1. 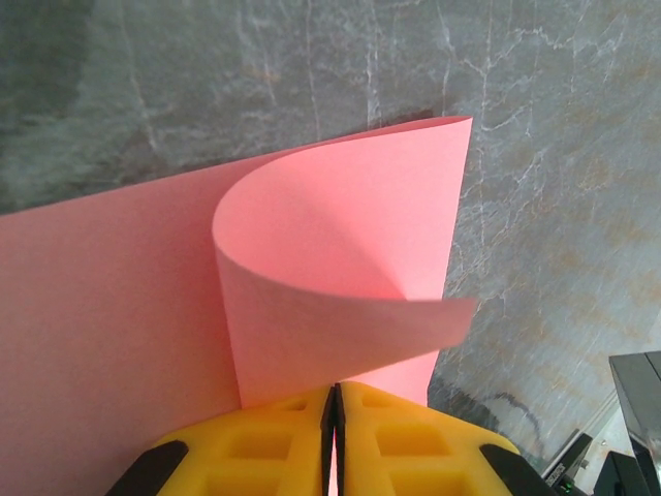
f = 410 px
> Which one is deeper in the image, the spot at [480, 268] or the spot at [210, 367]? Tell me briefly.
Probably the spot at [480, 268].
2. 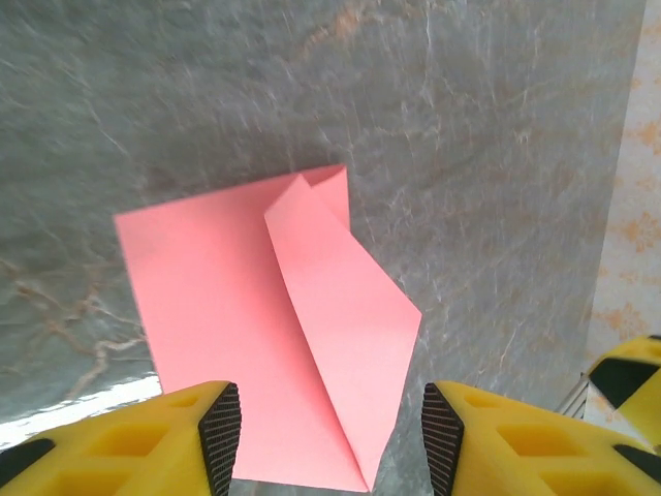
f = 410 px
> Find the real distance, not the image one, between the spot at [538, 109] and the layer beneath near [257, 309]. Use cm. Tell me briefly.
Approximately 29.4 cm.
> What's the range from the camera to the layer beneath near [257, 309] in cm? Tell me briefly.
Roughly 15.8 cm.
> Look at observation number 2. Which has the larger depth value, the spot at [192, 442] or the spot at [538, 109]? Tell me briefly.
Probably the spot at [538, 109].
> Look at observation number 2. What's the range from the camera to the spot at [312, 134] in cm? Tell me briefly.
16.4 cm, roughly.
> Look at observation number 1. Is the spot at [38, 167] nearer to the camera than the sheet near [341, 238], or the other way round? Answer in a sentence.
The closer one is the spot at [38, 167].
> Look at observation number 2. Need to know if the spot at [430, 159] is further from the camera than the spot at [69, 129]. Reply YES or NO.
YES
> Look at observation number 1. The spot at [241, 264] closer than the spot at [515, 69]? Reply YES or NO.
YES
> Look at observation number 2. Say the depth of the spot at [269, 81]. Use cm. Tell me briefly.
Close to 14.6 cm.
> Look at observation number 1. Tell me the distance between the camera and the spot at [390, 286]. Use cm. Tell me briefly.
9.4 cm or so.
